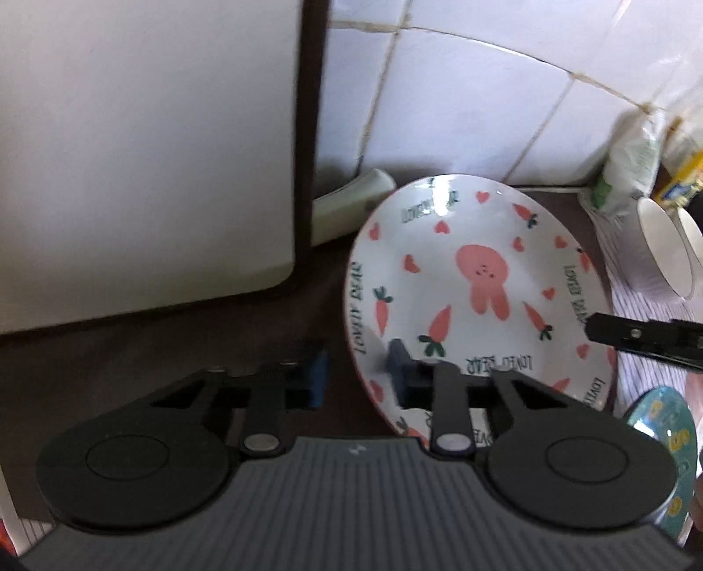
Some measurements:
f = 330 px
Is it the case that point (224, 328) lies farther from the camera than point (591, 163)?
No
Quick one: depth of point (326, 215)? No need to be exact.
180 mm
How far is point (364, 204) from point (208, 211)? No need to be exact.
92 mm
